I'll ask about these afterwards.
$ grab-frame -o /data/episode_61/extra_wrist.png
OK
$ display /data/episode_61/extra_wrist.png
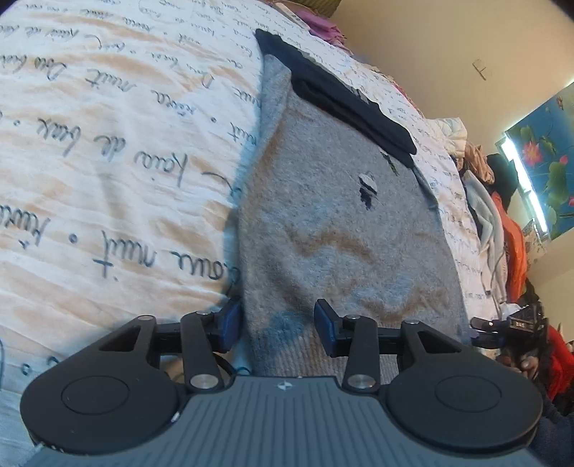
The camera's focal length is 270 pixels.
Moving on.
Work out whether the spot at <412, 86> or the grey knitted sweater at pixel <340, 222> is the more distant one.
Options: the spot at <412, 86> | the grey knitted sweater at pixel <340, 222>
the spot at <412, 86>
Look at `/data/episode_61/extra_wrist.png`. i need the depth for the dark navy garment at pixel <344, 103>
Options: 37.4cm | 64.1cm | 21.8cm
37.4cm
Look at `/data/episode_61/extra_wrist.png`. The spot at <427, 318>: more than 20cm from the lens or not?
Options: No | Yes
Yes
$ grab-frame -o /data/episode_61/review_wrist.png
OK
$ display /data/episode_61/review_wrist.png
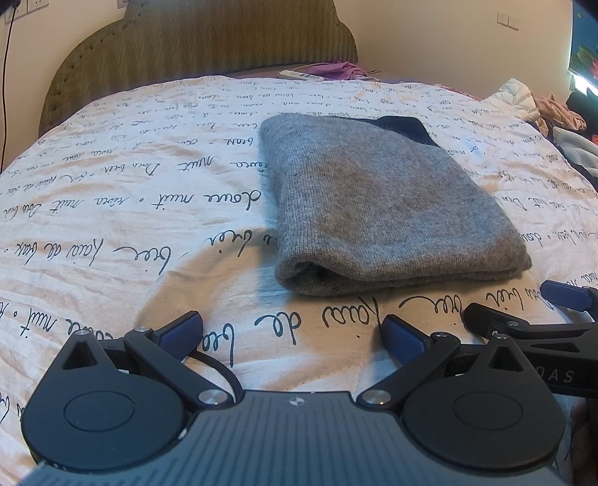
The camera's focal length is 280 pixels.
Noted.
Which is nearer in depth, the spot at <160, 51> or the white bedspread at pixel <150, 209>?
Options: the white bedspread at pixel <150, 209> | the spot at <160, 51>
the white bedspread at pixel <150, 209>
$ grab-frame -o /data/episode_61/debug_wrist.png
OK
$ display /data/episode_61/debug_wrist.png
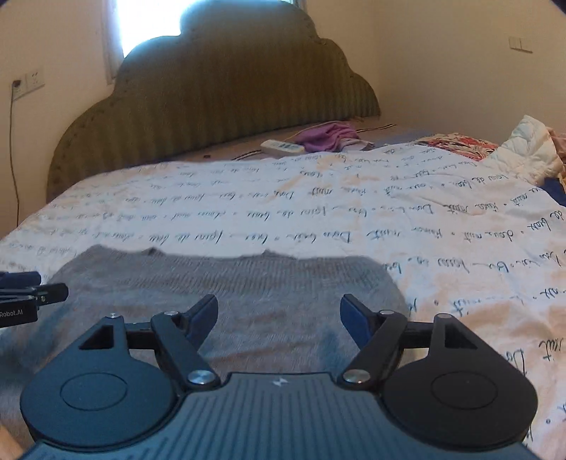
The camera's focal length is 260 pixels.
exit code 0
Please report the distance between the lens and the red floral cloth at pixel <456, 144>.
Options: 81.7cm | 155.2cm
81.7cm
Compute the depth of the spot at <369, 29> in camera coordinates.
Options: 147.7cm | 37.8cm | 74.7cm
147.7cm
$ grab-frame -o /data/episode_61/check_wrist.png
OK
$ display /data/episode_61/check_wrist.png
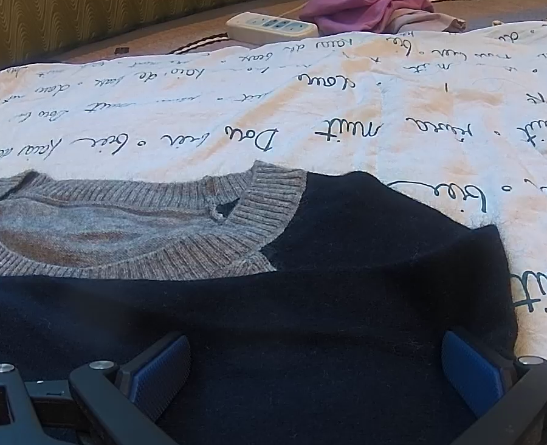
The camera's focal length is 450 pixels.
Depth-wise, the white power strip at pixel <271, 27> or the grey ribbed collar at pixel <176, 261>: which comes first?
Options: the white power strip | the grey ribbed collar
the grey ribbed collar
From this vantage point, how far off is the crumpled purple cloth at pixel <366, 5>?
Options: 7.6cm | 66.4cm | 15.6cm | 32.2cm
66.4cm
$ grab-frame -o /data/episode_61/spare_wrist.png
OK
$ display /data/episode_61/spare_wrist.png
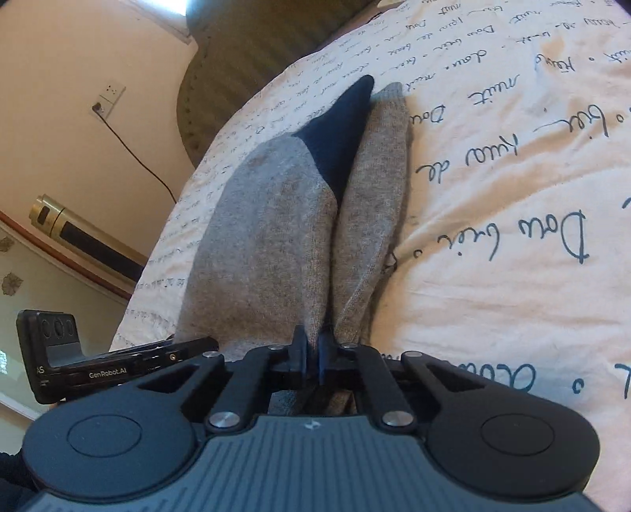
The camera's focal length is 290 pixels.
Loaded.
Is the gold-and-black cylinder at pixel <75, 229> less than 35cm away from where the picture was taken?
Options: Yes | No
No
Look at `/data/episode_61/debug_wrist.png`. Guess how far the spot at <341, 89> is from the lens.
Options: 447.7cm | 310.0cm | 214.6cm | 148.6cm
148.6cm
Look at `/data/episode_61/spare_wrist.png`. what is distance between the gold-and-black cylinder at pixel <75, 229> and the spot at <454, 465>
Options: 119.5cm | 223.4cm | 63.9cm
119.5cm
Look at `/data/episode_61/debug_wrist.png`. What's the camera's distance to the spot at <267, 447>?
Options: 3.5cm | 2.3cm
3.5cm
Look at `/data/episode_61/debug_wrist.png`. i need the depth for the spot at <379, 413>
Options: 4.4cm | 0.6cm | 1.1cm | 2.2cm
4.4cm
